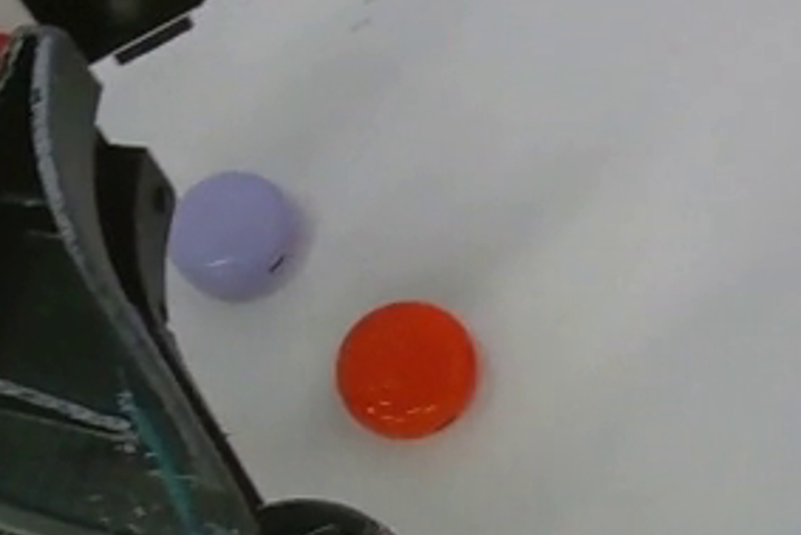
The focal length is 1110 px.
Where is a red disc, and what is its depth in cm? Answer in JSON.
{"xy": [406, 372], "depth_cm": 37.3}
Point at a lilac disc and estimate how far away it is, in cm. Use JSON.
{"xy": [236, 227], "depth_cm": 41.3}
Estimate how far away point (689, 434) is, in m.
0.361
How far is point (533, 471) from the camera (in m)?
0.368
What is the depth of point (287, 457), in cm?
39.1
